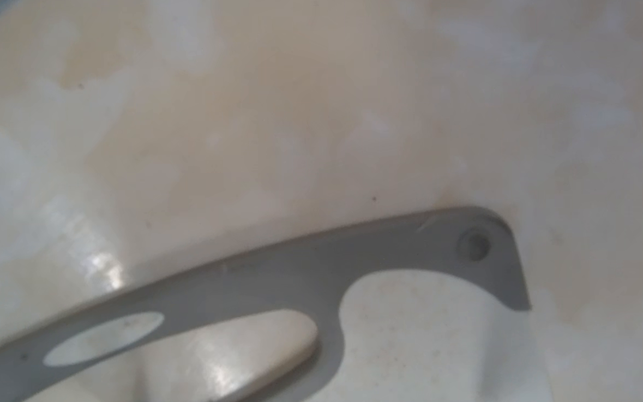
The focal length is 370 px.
<question>How far does the camera sit from pixel <168, 160>? In centimetres, please. Reply in plain English.</question>
<answer>I'd estimate 7.8 cm.</answer>
<question>Work out how far pixel <113, 215> is from the camera's viewpoint. In centimetres, please. Reply in plain English.</question>
<answer>Maybe 7.8 cm.</answer>
<question>What's the z-distance of pixel <193, 262> from the camera? In centimetres, please. Reply in plain English.</question>
<answer>The camera is 8.3 cm from pixel <193, 262>.</answer>
<question>I need the actual distance from pixel <193, 262> to pixel <137, 251>, not the on-screen one. In centimetres, please. Reply in plain English.</question>
<answer>About 1.3 cm, straight-line.</answer>
<question>Depth to pixel <137, 251>, please. In centimetres, please. Reply in plain English.</question>
<answer>Around 8.1 cm.</answer>
<question>Find the distance between pixel <628, 59> and the camera. In centimetres, please. Reply in plain English.</question>
<answer>8.9 cm or so.</answer>
